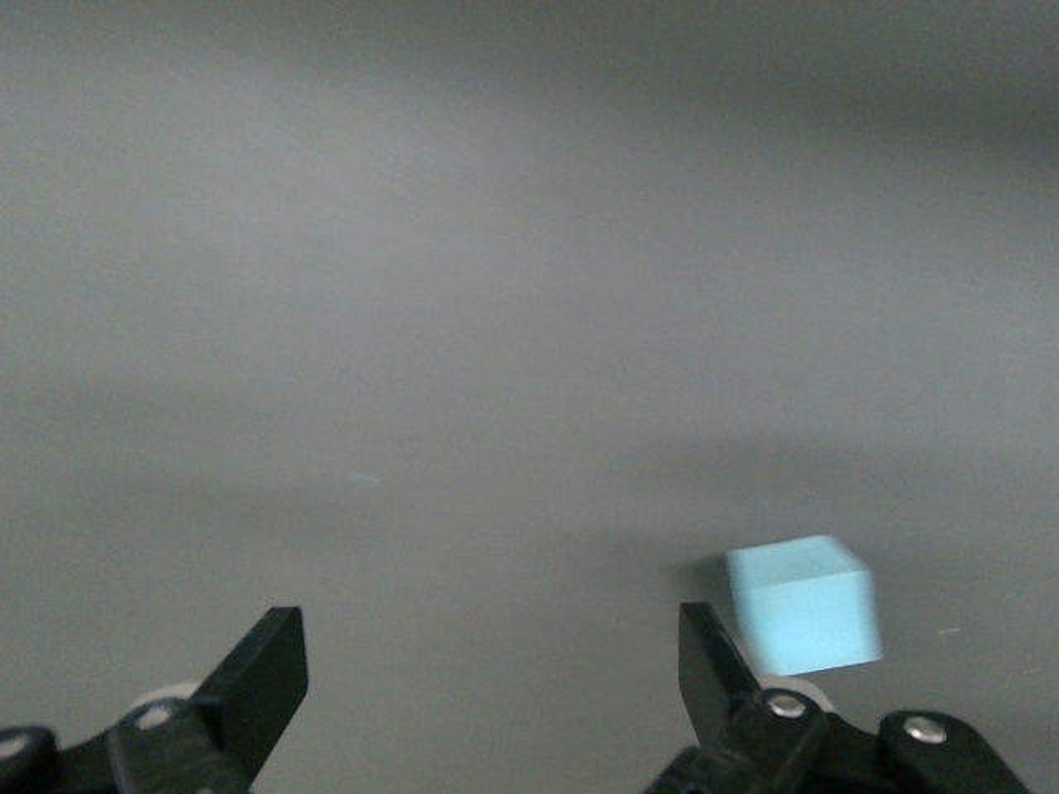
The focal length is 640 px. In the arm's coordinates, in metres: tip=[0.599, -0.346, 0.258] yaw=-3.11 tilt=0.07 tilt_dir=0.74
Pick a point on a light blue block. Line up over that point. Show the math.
Light blue block: at (803, 594)
Going straight down, the gripper lands at: (541, 443)
Gap right in the picture ≈ 0.159 m
Gap up in the picture ≈ -0.086 m
Picture right, in the arm's axes = (cos(yaw), sin(yaw)) = (cos(-3.11), sin(-3.11)) = (-1.000, -0.032)
Picture up, in the arm's axes = (-sin(yaw), cos(yaw)) = (0.032, -1.000)
Move = gap right × picture right + gap up × picture up = 0.159 × (-1.000, -0.032) + (-0.086) × (0.032, -1.000) = (-0.162, 0.081) m
Goal = tip + move = (0.599, -0.346) + (-0.162, 0.081) = (0.437, -0.265) m
Distance to move = √((-0.162)² + 0.081²) = 0.181 m
Lined up before moving (within 0.02 m)? 0.181 ≥ 0.02, so no
